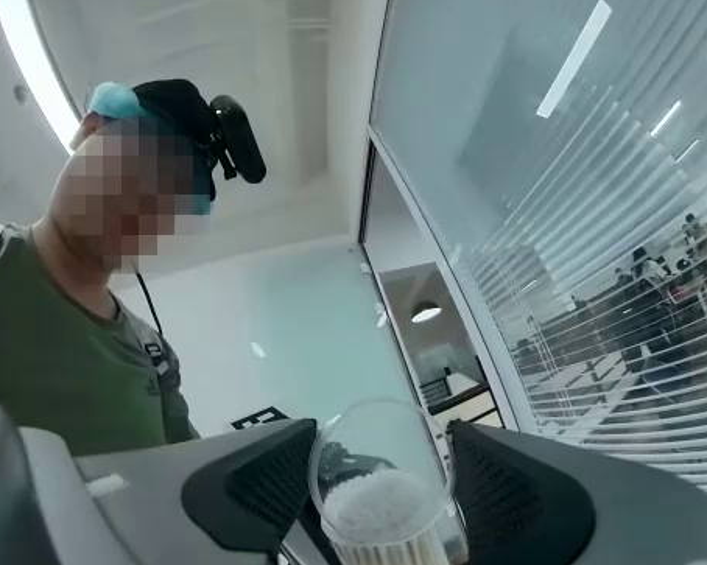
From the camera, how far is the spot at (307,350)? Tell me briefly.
1.38 meters from the camera.
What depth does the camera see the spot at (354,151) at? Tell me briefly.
Close to 1.26 meters.
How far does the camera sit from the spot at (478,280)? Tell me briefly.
About 0.57 meters.
